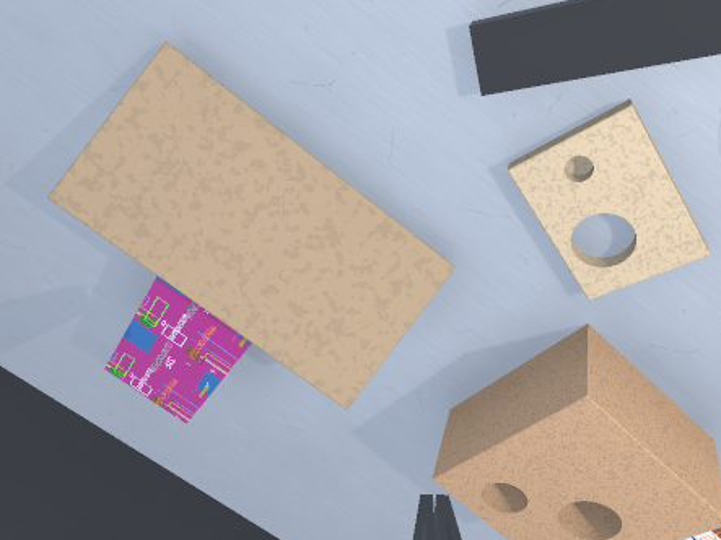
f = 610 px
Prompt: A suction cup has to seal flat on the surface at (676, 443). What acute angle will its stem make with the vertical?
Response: about 90°

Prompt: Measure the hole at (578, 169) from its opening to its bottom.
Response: about 0.7 centimeters

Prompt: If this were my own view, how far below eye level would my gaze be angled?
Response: about 52°

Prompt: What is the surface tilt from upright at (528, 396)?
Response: about 0°

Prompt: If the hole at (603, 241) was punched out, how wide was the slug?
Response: about 2.6 centimeters

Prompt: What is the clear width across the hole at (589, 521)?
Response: about 2.9 centimeters

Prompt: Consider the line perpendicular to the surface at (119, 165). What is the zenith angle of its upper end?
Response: about 36°

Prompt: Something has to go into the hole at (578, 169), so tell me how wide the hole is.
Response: about 1.1 centimeters

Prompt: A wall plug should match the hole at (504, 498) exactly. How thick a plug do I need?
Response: about 2.2 centimeters

